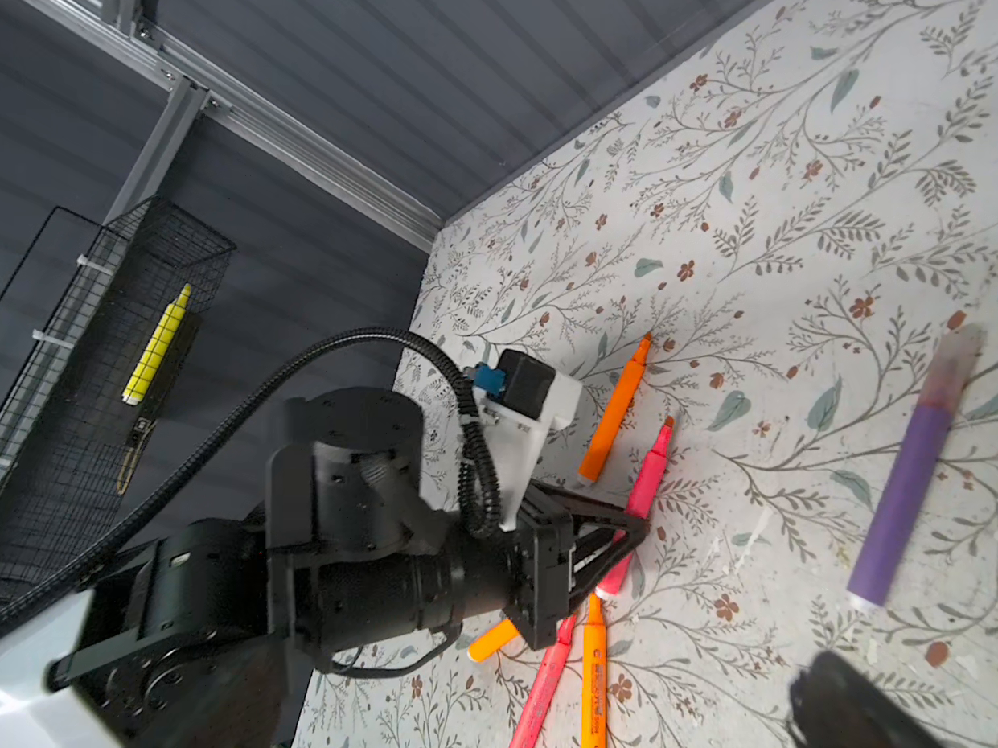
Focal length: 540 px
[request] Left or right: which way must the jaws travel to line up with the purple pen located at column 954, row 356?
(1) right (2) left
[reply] (1)
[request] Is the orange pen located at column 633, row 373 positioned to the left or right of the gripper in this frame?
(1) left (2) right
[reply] (2)
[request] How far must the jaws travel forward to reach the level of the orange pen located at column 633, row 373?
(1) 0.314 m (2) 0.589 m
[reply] (1)
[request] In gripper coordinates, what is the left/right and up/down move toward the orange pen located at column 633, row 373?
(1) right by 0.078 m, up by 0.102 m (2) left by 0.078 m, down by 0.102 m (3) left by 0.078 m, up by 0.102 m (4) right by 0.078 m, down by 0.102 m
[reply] (4)
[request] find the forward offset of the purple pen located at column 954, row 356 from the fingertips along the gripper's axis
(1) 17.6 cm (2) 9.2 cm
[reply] (1)
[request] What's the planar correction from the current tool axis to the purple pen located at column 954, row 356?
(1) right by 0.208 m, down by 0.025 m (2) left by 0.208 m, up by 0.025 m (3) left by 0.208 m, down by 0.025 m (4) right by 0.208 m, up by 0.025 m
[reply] (1)
